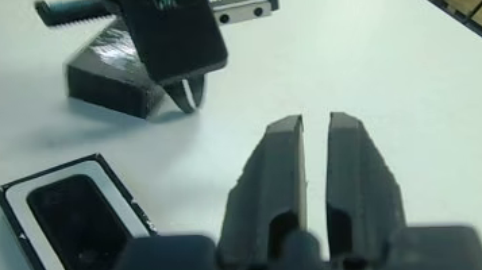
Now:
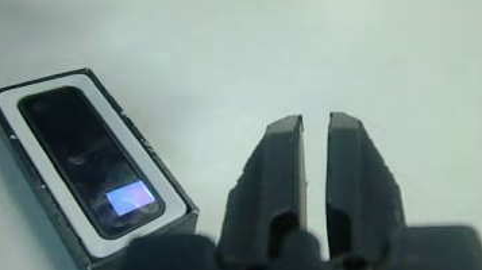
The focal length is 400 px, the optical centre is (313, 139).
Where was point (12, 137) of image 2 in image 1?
[22, 236]
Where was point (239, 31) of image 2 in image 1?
[246, 97]
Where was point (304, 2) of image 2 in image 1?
[309, 62]
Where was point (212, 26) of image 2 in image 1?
[220, 93]
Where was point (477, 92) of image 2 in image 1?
out of view
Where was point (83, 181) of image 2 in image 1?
out of view
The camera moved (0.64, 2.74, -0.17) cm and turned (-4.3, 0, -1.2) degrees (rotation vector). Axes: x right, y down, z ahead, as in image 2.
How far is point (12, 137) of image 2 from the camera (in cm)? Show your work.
In image 1: (22, 236)
Lens distortion: small
Corrected for the turn = (22, 236) rotated by (4.3, 0, 1.2) degrees = (25, 199)
Shift in y = 199 - 137 = 62 px
Pixels from centre = 199 - 139 = 60 px
Depth = (focal length × move down - pixels from centre × move ahead) / shift = (400 × 2.74 - 60 × (-0.17)) / 62 = (1096 - (-10.2)) / 62 = 1106.2 / 62 = 17.8 cm
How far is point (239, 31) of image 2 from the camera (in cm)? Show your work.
In image 1: (246, 97)
Lens distortion: small
Corrected for the turn = (246, 97) rotated by (4.3, 0, 1.2) degrees = (246, 65)
Shift in y = 65 - 31 = 34 px
Pixels from centre = 65 - 139 = -74 px
Depth = (focal length × move down - pixels from centre × move ahead) / shift = (400 × 2.74 - (-74) × (-0.17)) / 34 = (1096 - 12.58) / 34 = 1083.42 / 34 = 31.9 cm
